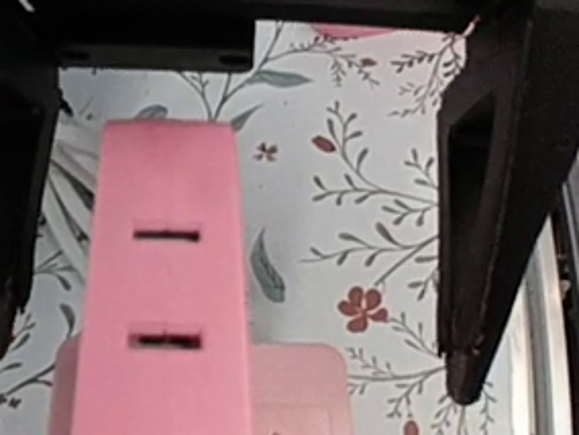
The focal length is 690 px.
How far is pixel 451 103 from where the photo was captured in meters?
0.157

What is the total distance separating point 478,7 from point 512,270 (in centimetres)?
4.8

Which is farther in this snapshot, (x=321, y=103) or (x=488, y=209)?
(x=321, y=103)

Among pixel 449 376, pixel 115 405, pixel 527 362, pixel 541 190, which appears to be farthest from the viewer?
pixel 527 362

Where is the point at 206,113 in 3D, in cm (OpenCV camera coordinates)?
(-3.6, -4.6, 30.2)

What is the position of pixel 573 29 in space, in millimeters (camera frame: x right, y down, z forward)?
(50, -30, 110)

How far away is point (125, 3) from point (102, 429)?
4.37 inches

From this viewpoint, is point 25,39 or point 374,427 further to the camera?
point 374,427

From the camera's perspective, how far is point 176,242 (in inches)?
2.85

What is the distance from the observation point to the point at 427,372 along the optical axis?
24.0 cm

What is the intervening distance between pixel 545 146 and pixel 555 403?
16.6 centimetres

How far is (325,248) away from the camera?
0.266 meters

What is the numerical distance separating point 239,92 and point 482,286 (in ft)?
0.678

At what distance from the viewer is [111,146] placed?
8.0cm

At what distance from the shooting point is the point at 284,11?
0.449ft

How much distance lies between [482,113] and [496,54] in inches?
0.64

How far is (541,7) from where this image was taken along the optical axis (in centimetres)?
10.9

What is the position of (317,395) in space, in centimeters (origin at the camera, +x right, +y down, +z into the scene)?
(0.6, 3.5, 13.4)

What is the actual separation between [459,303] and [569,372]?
15.2 cm

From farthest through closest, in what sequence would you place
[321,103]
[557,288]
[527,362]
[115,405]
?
[321,103]
[557,288]
[527,362]
[115,405]

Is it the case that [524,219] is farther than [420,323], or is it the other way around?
[420,323]

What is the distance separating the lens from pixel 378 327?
0.814 feet

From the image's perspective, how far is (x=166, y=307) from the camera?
67 mm
